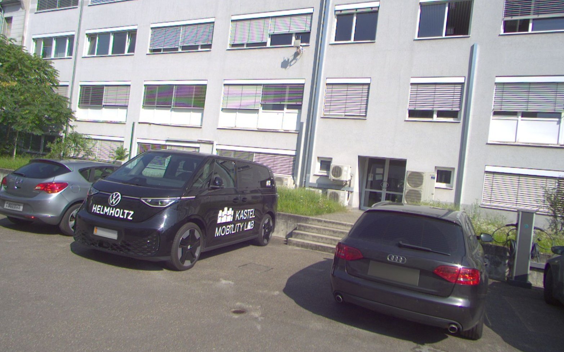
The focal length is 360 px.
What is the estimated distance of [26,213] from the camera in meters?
6.51

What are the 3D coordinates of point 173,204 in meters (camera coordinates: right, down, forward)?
(-1.63, 0.41, 5.33)

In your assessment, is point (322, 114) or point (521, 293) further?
point (322, 114)

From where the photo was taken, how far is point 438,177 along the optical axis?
13.3 m

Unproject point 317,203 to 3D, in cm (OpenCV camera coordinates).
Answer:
(114, 85, 1131)

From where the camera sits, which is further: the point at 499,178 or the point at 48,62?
the point at 48,62

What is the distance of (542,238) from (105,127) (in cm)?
2085

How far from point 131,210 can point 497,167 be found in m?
12.2

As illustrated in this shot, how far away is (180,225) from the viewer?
5313mm

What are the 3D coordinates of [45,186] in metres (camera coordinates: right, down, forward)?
(-4.38, 0.18, 6.61)

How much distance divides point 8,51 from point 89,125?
5.16 metres

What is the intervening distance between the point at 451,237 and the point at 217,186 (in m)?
3.74

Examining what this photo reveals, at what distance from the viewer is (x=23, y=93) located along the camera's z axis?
1819cm

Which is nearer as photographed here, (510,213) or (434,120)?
(510,213)

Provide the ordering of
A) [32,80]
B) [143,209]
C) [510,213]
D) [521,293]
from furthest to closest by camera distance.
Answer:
[32,80] > [510,213] > [521,293] > [143,209]

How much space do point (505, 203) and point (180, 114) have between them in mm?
15083

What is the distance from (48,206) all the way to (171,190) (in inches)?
111

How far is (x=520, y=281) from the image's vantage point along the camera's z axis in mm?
6997

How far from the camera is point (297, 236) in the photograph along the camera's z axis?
8.94 meters

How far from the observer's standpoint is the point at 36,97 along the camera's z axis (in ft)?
60.8

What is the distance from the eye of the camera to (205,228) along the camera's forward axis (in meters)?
5.97

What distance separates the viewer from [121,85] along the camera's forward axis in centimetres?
2037

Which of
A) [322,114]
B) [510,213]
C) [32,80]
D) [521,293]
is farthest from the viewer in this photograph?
[32,80]
